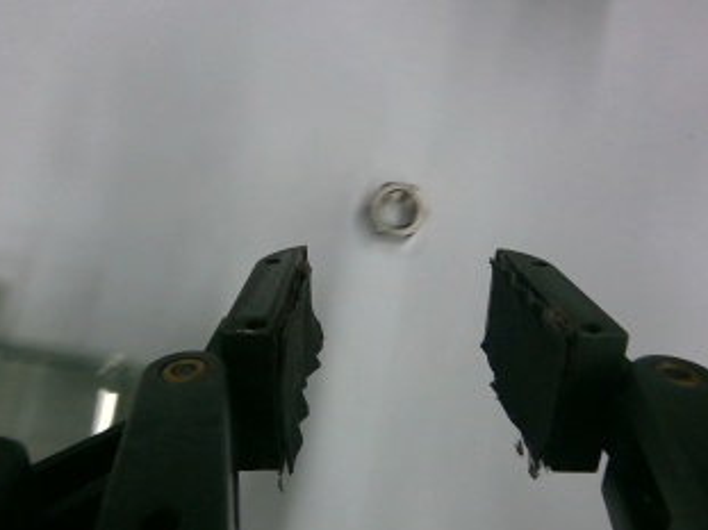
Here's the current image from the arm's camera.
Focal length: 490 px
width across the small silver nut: 2.3 cm
